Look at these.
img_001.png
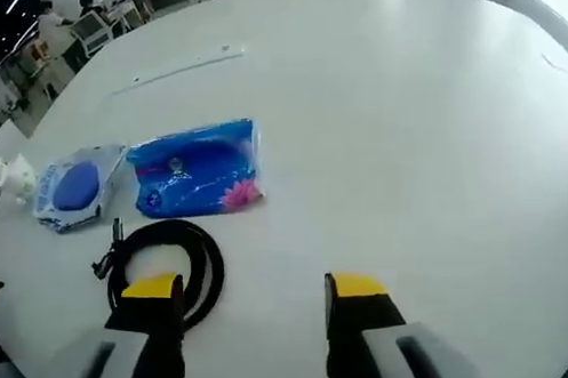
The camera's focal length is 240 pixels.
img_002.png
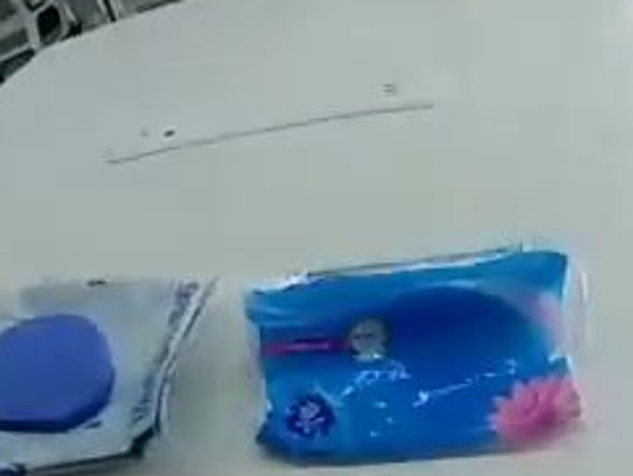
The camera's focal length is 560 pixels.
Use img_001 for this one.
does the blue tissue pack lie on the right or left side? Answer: Left
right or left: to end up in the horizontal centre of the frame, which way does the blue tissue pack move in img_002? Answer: Left
